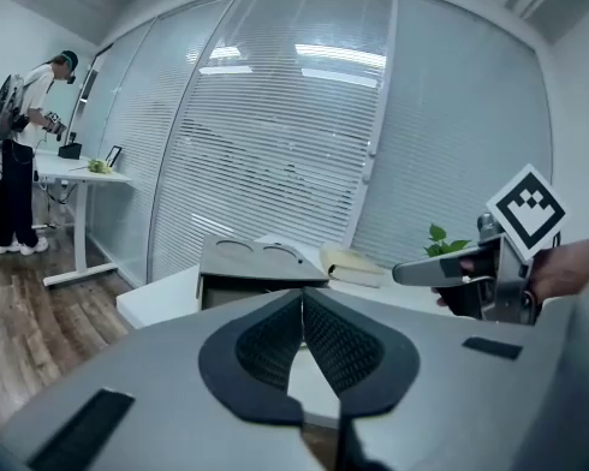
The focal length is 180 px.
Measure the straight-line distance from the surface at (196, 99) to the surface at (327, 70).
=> 73.1 cm
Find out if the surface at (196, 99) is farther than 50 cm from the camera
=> Yep
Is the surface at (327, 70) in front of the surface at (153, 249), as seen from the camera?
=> Yep
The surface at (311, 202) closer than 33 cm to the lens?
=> Nope
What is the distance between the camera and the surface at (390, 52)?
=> 51.4 cm
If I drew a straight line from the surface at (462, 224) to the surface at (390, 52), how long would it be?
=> 85.6 cm
